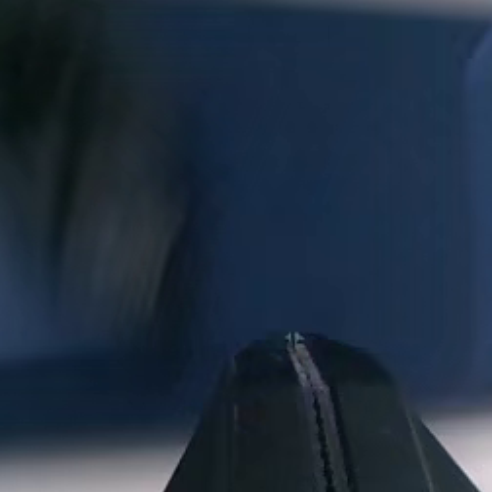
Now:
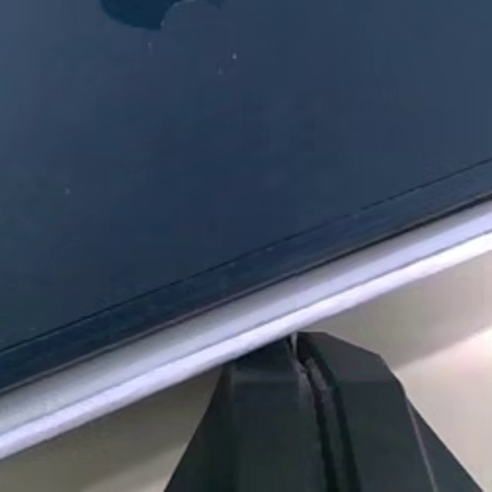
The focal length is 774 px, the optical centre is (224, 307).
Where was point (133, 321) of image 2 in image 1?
moved
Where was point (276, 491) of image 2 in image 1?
on the gripper
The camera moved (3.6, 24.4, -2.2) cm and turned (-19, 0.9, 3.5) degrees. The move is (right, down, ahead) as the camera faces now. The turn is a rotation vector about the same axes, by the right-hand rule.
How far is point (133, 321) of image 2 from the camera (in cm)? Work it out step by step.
Match in image 1: it moved, so can't triangulate
Depth ≈ 8.3 cm
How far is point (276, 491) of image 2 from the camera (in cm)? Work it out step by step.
Match in image 1: it moves with the camera, so can't triangulate
Depth ≈ 6.5 cm
